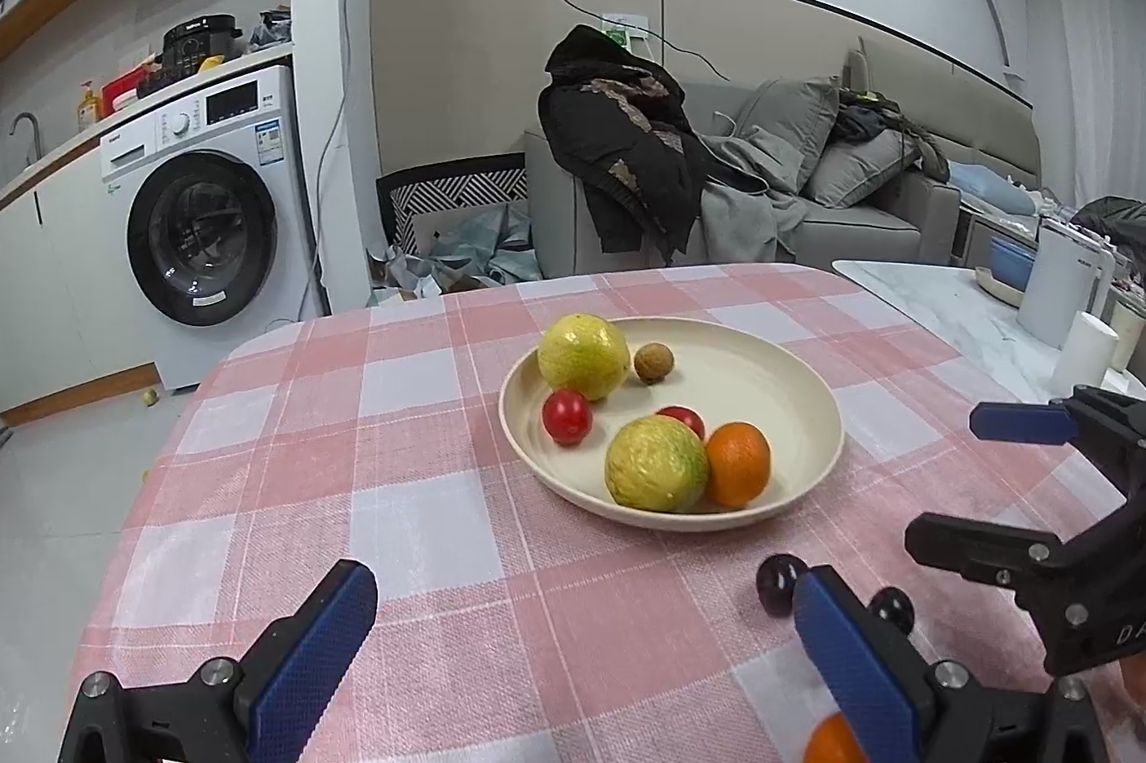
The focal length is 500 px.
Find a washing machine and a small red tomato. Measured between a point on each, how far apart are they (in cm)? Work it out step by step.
Washing machine: pixel (201, 175), depth ≈ 86.7 cm
Small red tomato: pixel (568, 418), depth ≈ 26.6 cm
Difference across the image ≈ 113.5 cm
Depth difference = 86.7 - 26.6 = 60.1 cm
Distance = √(difference across the image² + depth difference²) = √(113.5² + 60.1²) = 128.4 cm
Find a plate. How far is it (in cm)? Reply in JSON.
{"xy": [731, 374], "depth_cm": 33.6}
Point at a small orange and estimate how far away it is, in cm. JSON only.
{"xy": [736, 447], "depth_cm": 22.2}
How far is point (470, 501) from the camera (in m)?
0.249
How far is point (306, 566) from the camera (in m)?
0.209
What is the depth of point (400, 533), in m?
0.230
